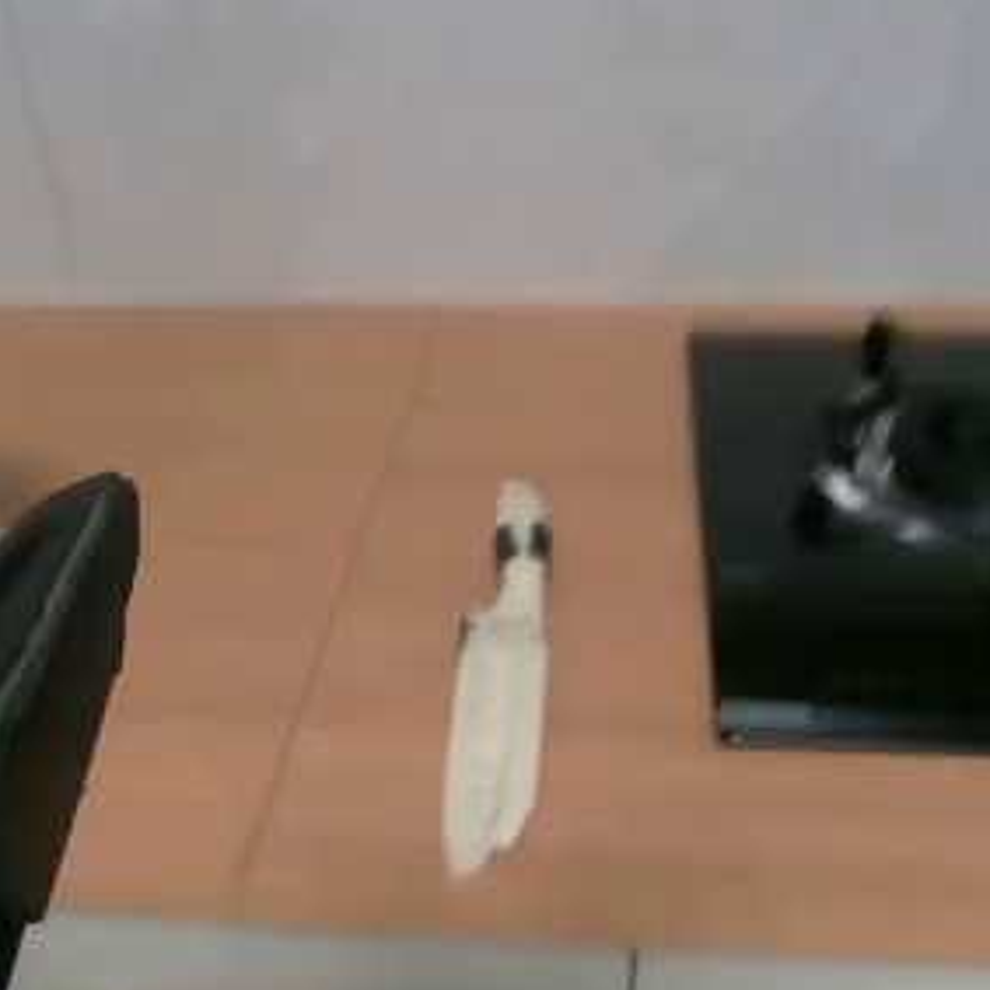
[request] Give a pixel on a knife, and its distance along the optical axis in mm. Answer in JSON.
[reply] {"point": [498, 687], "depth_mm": 519}
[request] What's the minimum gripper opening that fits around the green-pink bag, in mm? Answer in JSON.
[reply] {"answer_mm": null}
